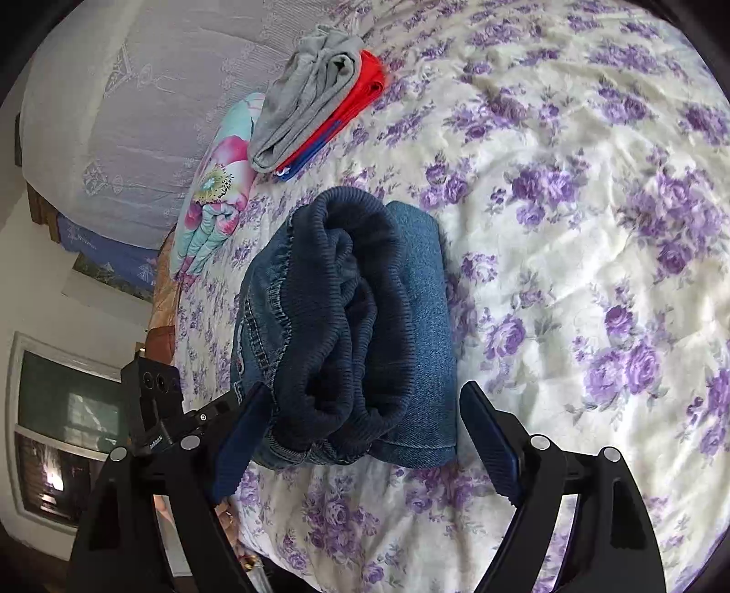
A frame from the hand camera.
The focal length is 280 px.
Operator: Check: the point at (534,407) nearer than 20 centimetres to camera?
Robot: yes
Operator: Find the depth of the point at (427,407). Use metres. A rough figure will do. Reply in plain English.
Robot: The z-distance from the camera to the point at (427,407) is 0.12 metres.
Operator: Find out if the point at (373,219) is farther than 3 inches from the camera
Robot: yes
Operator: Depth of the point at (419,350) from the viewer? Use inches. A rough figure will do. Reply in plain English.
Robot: The estimated depth of the point at (419,350) from the camera is 5 inches.
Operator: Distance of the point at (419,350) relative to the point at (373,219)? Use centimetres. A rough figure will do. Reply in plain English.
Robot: The vector from the point at (373,219) to the point at (419,350) has a length of 6 centimetres.
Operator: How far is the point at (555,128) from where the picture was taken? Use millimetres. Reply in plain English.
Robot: The point at (555,128) has a depth from the camera of 123 millimetres.
